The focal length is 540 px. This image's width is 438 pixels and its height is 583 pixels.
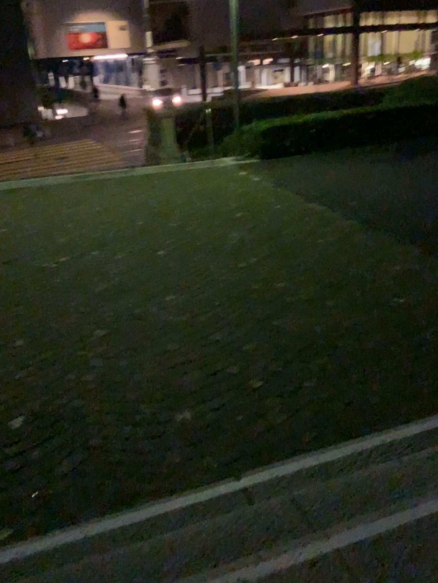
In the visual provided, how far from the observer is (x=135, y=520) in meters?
1.94

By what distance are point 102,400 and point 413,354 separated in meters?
1.89

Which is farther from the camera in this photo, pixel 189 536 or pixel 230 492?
pixel 230 492

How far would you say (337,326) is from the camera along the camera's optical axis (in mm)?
3794

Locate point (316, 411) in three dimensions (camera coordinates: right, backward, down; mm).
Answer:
(519, -2910, 634)

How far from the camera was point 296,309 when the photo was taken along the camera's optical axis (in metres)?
4.11

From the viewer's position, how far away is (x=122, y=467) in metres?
2.60

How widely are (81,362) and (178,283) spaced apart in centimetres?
143

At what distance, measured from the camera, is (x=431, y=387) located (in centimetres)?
302

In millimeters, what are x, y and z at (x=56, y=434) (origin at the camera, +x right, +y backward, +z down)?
(-846, -2875, 741)

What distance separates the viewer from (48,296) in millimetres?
4629

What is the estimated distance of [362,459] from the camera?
7.64 feet

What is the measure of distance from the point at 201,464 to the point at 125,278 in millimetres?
2666

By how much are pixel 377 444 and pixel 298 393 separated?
32.2 inches

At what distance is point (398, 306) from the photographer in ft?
13.2

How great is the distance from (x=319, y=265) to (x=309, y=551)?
351 centimetres

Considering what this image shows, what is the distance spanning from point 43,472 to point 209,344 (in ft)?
4.66

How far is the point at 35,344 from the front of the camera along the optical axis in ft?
12.5

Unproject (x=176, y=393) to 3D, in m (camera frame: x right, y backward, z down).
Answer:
(-0.25, -3.18, 0.59)
